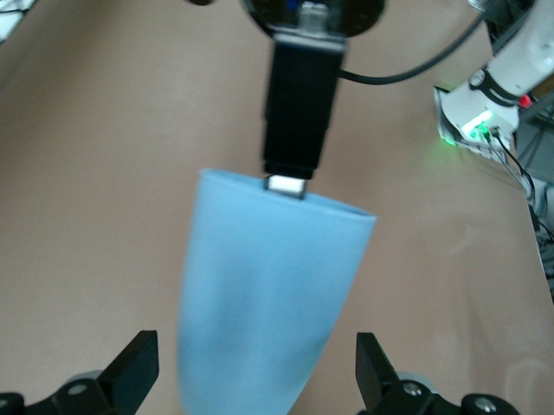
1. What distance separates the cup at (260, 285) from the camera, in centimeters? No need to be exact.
18 cm
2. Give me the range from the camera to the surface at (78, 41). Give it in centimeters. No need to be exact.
63 cm
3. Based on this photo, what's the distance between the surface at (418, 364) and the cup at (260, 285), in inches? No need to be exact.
20 in
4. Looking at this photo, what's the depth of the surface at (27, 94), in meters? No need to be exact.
0.55 m
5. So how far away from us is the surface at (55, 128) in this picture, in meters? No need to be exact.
0.54 m
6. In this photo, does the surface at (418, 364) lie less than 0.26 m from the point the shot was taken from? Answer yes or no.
No
